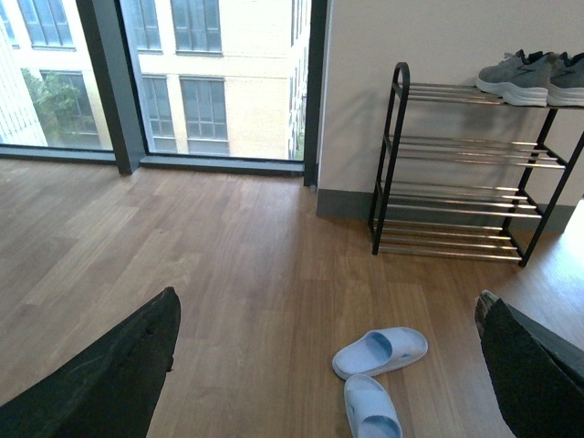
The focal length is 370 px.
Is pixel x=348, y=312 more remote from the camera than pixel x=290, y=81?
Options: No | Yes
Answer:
No
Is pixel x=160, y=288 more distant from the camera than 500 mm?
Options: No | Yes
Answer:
Yes
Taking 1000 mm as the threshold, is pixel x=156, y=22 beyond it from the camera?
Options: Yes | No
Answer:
Yes
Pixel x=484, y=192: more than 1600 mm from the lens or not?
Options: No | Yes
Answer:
No
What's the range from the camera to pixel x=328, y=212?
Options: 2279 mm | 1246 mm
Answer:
1246 mm
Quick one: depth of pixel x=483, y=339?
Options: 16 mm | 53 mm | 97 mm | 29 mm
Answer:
97 mm
